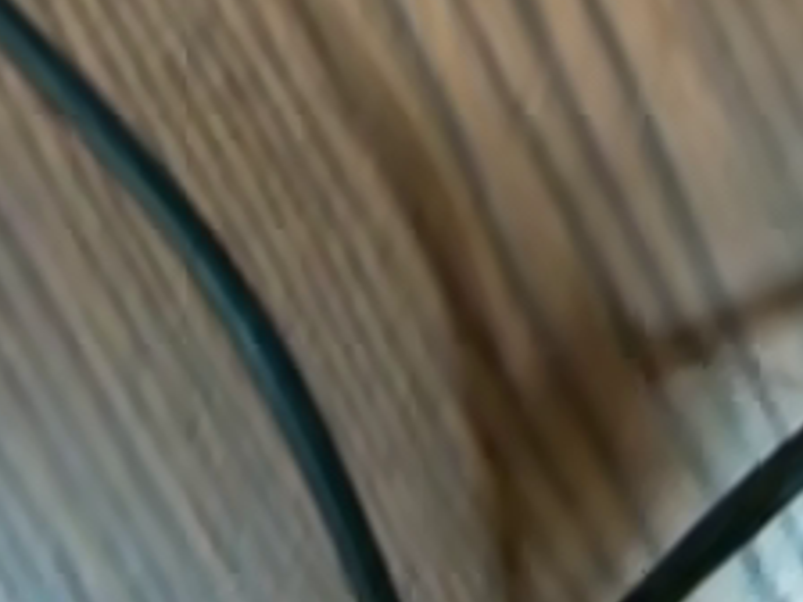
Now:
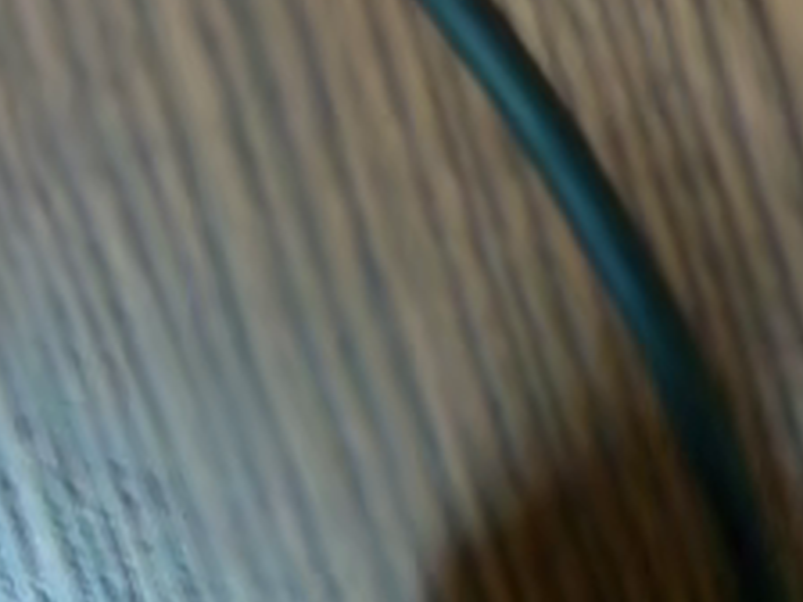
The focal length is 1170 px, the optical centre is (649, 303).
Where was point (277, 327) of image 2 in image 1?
out of view
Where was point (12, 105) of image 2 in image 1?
out of view
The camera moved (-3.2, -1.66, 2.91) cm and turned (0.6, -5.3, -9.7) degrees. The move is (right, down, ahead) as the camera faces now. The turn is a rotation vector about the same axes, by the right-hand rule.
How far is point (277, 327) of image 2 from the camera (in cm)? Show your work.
Match in image 1: out of view, so can't triangulate
Depth ≈ 10.1 cm
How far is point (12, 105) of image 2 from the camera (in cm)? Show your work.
Match in image 1: out of view, so can't triangulate
Depth ≈ 9.8 cm
